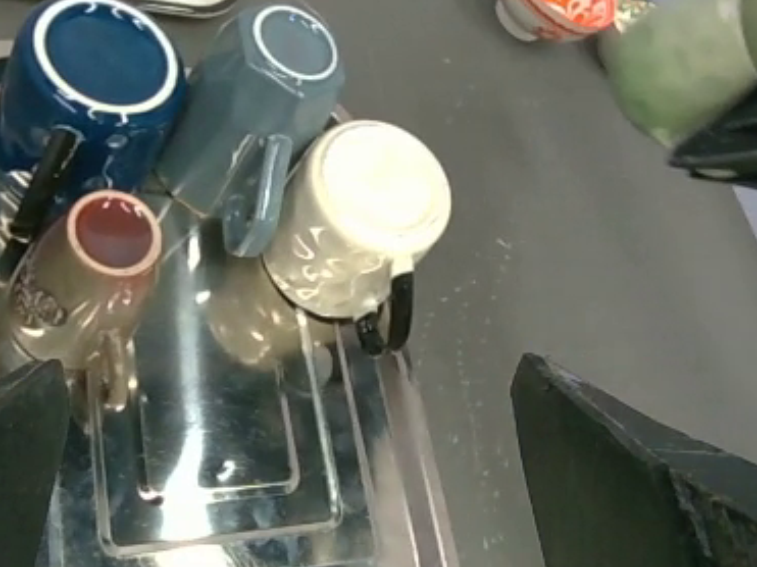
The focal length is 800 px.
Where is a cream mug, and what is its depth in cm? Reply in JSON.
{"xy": [368, 198], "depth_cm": 41.3}
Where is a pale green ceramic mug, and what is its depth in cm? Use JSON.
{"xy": [694, 52], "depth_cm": 46.6}
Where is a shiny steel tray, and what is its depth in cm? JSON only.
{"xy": [251, 531], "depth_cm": 40.5}
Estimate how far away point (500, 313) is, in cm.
54.9
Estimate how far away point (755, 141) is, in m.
0.426
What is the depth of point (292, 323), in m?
0.468
